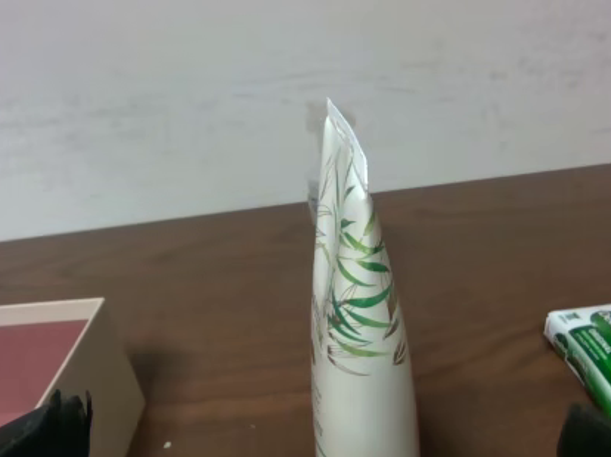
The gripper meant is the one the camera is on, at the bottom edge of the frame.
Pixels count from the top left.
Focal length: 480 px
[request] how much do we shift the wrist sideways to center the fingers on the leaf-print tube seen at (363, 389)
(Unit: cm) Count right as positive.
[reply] 1.5
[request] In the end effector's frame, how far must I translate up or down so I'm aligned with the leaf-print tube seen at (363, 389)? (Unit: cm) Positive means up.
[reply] -4.4
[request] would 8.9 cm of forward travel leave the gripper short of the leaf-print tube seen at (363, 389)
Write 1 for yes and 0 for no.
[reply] 0
